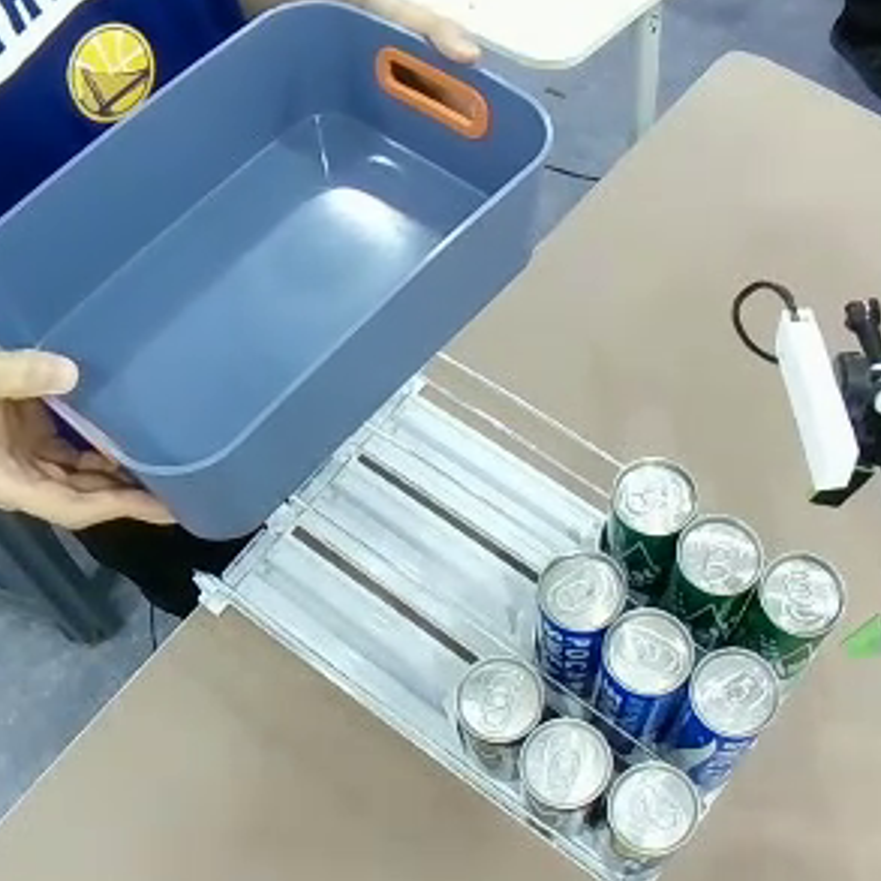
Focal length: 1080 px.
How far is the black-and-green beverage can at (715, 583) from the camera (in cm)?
63.2
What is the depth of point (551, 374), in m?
0.82
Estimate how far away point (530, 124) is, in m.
0.51
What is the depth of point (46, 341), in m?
0.58
